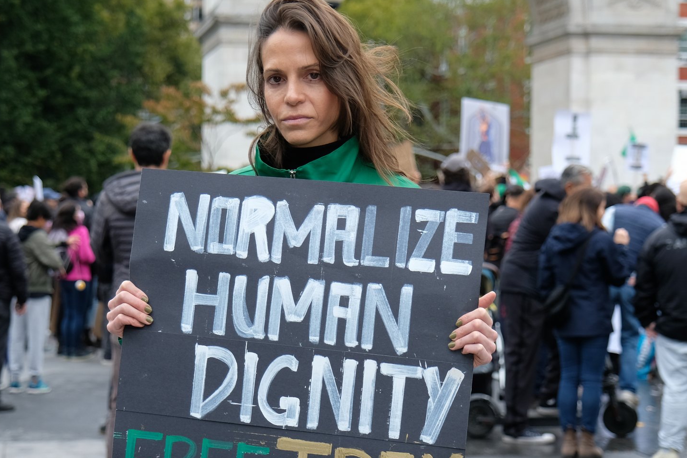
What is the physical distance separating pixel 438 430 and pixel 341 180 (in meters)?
0.59

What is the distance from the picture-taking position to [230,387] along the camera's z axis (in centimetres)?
281

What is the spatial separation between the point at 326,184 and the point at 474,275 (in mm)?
372

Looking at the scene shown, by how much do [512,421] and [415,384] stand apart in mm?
7626

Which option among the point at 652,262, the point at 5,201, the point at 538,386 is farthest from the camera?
the point at 5,201

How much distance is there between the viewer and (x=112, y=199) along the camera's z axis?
7.56m

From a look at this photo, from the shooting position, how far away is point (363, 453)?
2.75 m

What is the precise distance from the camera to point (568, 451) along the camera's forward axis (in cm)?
932

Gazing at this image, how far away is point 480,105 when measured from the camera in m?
19.7

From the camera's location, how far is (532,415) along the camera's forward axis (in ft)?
36.5

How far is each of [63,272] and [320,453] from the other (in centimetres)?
1195

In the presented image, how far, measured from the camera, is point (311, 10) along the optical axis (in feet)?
9.16

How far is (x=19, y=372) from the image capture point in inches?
525

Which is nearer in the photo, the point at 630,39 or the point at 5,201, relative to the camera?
the point at 5,201

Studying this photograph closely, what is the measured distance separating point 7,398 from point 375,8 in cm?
5233

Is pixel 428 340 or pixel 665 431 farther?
pixel 665 431

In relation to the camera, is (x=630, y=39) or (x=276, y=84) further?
(x=630, y=39)

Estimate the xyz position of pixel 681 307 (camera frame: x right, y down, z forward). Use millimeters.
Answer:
(2201, 513, 8546)

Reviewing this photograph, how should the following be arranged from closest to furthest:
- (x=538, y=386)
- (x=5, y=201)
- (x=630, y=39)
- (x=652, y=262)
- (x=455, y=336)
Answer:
(x=455, y=336)
(x=652, y=262)
(x=538, y=386)
(x=5, y=201)
(x=630, y=39)

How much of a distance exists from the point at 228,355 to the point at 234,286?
149 mm

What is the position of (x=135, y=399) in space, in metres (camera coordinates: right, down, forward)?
(-0.45, 0.37, 2.85)

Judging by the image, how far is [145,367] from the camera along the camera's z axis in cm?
285

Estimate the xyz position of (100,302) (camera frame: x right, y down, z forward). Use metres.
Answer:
(-2.70, 0.81, 14.43)
